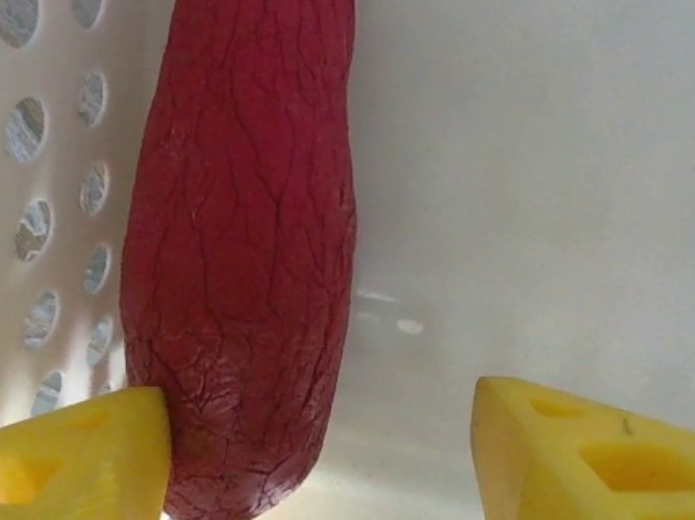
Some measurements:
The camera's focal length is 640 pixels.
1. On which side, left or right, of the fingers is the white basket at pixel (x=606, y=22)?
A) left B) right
B) right
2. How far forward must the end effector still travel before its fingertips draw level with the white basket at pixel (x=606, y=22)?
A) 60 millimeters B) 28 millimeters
B) 28 millimeters
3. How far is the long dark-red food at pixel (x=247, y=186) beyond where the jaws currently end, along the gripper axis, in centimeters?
0.7 centimeters
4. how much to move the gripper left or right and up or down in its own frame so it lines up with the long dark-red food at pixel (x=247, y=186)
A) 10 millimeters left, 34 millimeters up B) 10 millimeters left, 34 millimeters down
A) 10 millimeters left, 34 millimeters up
